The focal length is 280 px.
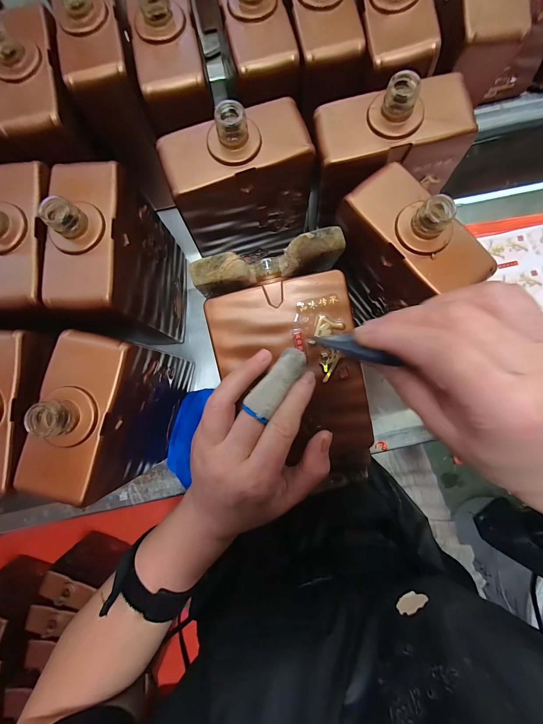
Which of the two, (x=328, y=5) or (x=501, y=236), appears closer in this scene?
(x=328, y=5)

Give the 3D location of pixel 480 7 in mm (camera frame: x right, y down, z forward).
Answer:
(157, -267, 208)

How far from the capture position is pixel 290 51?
212 millimetres

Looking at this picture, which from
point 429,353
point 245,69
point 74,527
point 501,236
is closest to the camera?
point 429,353

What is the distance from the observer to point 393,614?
19.4 centimetres

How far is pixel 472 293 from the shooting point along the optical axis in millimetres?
133

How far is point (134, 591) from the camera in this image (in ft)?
0.76

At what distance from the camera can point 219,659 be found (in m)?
0.20

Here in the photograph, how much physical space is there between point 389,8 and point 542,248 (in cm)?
30.5

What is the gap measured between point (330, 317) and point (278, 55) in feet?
0.68

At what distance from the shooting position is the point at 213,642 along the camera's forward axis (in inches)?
8.35

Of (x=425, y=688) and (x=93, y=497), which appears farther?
(x=93, y=497)

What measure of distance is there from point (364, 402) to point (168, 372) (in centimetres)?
17.5

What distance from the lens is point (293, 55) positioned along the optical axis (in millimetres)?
212

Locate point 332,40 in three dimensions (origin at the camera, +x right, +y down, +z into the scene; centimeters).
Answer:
(4.7, -25.0, 21.4)

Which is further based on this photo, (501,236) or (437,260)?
(501,236)

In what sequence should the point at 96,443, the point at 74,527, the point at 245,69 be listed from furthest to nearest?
the point at 74,527
the point at 245,69
the point at 96,443

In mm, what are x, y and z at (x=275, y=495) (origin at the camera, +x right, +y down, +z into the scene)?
(3, 93, 195)

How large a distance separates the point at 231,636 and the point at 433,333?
0.841 feet

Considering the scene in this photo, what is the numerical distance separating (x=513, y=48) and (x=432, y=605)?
0.42 metres

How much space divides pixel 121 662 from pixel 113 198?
0.36 metres

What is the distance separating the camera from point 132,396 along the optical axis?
0.21 m

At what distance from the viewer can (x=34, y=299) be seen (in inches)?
7.67
